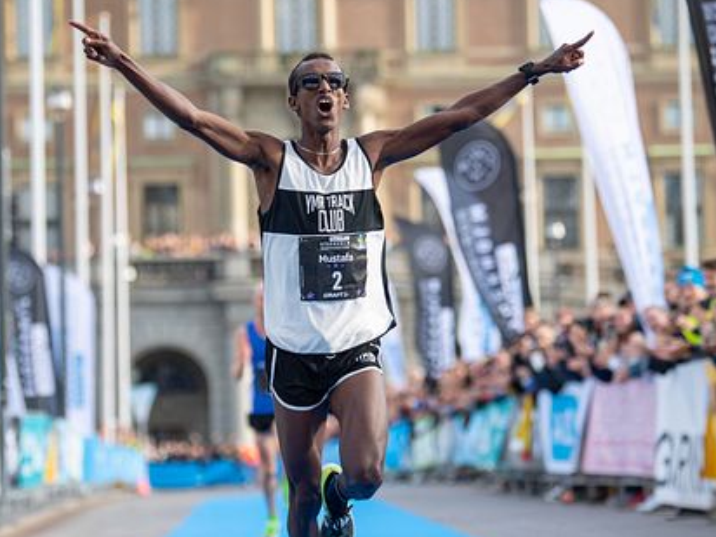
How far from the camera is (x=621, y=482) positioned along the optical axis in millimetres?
25278

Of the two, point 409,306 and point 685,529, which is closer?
point 685,529

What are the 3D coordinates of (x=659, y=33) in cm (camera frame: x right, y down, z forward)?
(1073, -835, 7985)

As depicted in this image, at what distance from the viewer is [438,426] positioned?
4566 cm

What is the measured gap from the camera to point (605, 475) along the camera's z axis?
26.1 m

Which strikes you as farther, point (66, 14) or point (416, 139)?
point (66, 14)

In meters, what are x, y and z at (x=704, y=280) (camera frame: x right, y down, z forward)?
(3.55, 0.12, 23.02)

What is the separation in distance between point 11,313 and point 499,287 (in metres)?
10.4

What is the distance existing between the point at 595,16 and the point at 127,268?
169 feet

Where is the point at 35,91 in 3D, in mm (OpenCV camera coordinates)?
(-5666, -3115, 39339)

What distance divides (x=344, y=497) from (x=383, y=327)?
732 millimetres

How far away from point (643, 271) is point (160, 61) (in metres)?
57.6

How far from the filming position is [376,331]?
9.28m

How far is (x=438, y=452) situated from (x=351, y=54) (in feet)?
112

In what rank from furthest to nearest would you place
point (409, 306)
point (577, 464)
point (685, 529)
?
point (409, 306), point (577, 464), point (685, 529)

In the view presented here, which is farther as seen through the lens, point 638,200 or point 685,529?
point 638,200

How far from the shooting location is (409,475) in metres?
50.7

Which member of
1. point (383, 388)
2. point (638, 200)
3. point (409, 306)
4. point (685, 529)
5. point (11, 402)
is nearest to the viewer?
point (383, 388)

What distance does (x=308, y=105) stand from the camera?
30.5ft

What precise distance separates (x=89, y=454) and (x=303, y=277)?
38163mm

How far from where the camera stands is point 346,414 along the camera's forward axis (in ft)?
29.8

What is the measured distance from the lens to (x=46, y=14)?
253 ft

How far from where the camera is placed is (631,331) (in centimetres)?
2486
